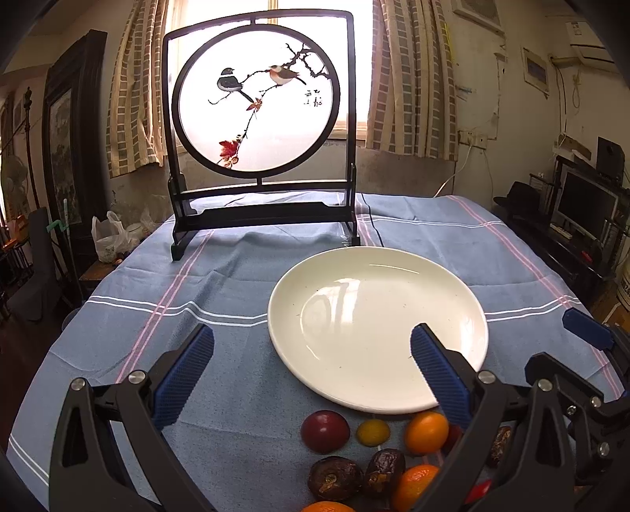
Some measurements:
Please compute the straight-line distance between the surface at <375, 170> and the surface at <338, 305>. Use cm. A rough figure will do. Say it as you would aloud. ninety-six centimetres
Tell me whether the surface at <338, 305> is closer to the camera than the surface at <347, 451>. no
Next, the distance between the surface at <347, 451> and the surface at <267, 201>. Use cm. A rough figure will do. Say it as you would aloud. fifty-eight centimetres
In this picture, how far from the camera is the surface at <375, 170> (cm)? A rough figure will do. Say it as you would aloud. one hundred eight centimetres
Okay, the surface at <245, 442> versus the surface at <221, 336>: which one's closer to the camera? the surface at <245, 442>
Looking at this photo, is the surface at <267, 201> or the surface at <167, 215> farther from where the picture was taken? the surface at <167, 215>
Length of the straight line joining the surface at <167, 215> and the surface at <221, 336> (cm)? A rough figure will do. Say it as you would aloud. one hundred fifteen centimetres
